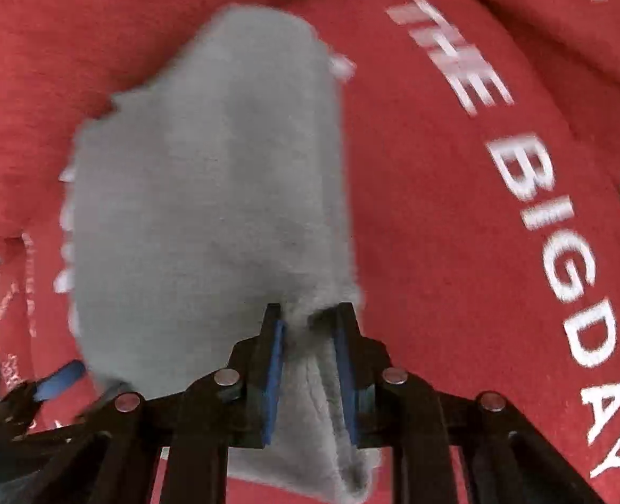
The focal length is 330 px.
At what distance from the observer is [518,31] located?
153 millimetres

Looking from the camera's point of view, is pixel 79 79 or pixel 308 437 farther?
pixel 79 79

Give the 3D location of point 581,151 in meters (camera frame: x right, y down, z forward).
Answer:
(0.153, -0.053, 0.130)

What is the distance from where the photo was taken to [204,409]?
0.068m

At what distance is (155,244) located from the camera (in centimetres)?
16.7

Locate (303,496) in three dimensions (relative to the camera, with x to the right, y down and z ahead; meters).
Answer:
(-0.004, 0.150, 0.160)

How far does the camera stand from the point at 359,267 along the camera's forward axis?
159mm

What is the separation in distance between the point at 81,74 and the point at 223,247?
20.4 centimetres

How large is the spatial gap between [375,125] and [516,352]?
0.137 metres

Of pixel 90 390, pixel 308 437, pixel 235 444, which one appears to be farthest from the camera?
pixel 90 390

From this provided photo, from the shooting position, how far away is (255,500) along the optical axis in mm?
173

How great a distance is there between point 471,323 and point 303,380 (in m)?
0.080

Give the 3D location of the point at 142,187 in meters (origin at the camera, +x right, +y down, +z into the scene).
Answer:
(-0.102, -0.038, 0.179)

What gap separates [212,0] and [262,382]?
9.16 inches

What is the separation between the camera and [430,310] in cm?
14.4

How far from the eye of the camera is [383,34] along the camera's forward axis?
0.172 metres

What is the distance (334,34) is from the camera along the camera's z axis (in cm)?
18.4

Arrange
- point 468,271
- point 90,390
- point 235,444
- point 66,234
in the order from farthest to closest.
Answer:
point 66,234
point 90,390
point 468,271
point 235,444

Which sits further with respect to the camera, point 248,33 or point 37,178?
point 37,178

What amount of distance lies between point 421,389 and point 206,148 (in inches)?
5.61

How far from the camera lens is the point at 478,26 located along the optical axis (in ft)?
0.514

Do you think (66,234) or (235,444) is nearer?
(235,444)

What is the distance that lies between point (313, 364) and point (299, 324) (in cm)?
1.6
